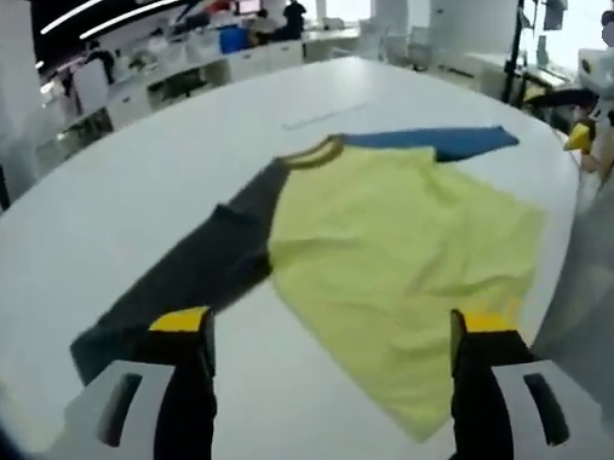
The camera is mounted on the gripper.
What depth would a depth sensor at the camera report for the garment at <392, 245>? about 28.9 cm
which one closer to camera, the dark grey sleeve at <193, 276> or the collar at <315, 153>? the dark grey sleeve
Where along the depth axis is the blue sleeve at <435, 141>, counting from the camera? about 44.7 cm
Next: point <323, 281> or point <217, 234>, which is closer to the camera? point <323, 281>
